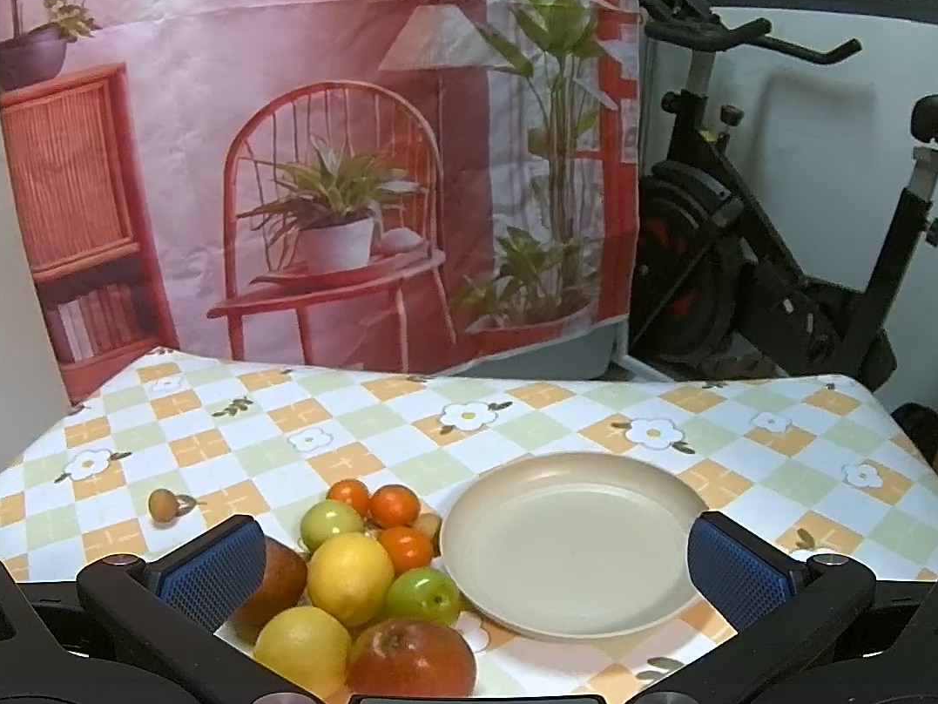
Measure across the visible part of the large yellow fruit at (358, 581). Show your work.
Real size ≈ 5.3 cm
Endpoints: (315, 552), (385, 599)
Size in pixels = √((385 - 315)² + (599 - 552)²) = 84 px
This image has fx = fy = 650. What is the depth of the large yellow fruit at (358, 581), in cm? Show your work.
Depth = focal length × real size / size in pixels = 650 × 5.3 / 84 = 41.0 cm
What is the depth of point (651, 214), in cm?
151.7
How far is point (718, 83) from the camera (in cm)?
156.6
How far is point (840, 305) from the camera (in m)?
1.15
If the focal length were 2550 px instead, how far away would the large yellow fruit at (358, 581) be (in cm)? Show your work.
Depth = focal length × real size / size in pixels = 2550 × 5.3 / 84 = 160.9 cm
